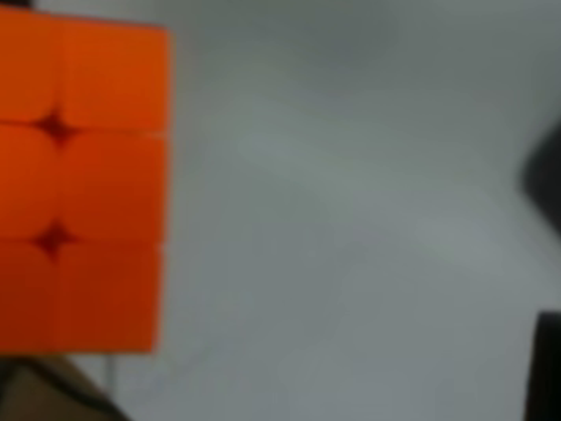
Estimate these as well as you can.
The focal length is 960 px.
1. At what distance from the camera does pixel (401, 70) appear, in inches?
14.9in.
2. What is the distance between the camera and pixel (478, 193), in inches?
13.9in.
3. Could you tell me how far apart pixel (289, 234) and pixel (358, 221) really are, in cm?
3.6cm.
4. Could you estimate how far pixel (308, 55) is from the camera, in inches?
16.1in.
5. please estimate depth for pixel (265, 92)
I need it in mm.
423mm.
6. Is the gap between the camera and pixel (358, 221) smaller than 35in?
Yes.
